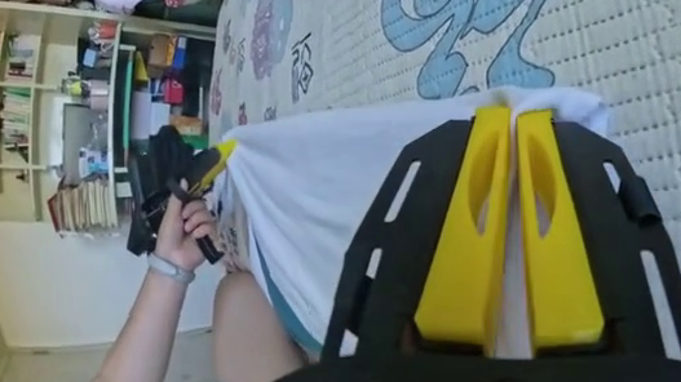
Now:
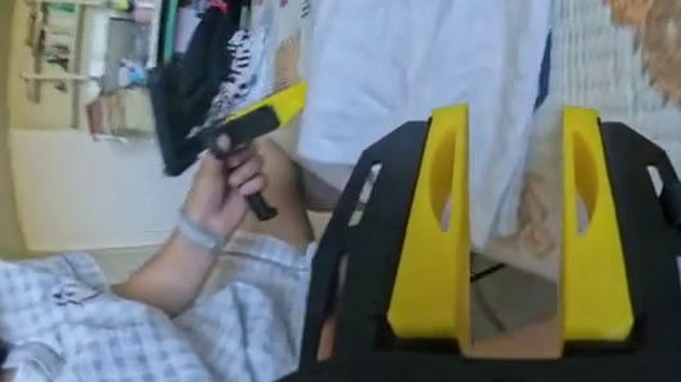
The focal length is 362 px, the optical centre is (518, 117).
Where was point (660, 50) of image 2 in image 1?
out of view
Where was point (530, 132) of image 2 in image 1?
out of view
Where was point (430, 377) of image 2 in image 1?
on the gripper
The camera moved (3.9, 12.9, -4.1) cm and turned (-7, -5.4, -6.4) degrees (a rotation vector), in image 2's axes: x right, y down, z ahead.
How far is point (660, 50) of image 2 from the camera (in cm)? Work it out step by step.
In image 1: out of view, so can't triangulate
Depth ≈ 17.5 cm
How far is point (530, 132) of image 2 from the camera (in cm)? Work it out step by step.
In image 1: out of view, so can't triangulate
Depth ≈ 23.2 cm
